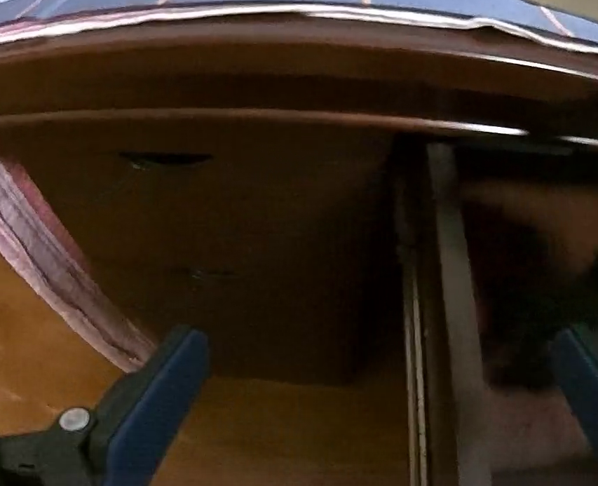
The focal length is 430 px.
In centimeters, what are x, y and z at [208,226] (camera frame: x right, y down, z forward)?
(-7.1, -1.2, 33.1)

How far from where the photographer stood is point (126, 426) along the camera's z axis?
0.242 ft

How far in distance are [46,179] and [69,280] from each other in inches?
7.84

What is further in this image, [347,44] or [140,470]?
[347,44]

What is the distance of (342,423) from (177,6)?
2.438 ft

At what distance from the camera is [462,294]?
0.498 feet

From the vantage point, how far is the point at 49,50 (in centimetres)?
15.7

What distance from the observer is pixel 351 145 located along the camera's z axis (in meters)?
0.234

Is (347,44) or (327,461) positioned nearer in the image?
(347,44)

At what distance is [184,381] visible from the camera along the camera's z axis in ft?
0.332

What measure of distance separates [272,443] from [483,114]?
0.721m

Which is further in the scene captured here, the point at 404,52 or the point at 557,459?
the point at 557,459

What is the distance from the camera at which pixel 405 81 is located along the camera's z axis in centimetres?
15.3

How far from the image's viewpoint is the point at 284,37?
14.4 cm

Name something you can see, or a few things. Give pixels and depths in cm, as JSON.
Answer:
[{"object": "drawer", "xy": [453, 289], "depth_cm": 15.2}, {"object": "brown wooden chest", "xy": [194, 219], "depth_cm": 32.7}]

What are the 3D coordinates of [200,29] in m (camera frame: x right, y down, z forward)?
(-0.041, -0.080, 0.148)

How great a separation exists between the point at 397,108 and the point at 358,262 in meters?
0.201

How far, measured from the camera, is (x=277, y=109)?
178 millimetres
